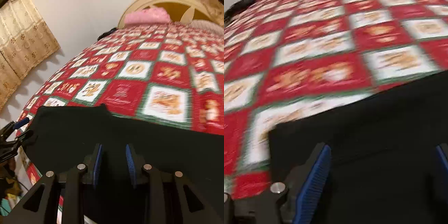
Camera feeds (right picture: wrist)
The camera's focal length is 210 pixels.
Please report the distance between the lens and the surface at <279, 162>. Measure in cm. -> 16.5 cm
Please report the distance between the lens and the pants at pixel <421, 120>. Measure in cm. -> 16.4 cm
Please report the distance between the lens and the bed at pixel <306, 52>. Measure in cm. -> 33.5 cm
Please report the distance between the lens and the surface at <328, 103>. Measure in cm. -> 22.9 cm
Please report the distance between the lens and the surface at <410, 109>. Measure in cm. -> 17.4 cm
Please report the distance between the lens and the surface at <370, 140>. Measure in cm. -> 16.3 cm
